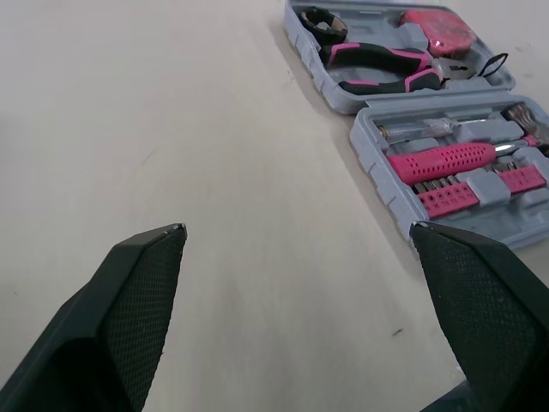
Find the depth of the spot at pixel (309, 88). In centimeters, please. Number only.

25.5

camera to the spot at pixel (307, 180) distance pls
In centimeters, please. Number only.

20.9

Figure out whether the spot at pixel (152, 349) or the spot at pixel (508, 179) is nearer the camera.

spot at pixel (152, 349)

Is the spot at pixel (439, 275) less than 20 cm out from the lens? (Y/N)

Y

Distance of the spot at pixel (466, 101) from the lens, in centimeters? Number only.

26.8

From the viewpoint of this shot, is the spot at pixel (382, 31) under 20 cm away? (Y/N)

N

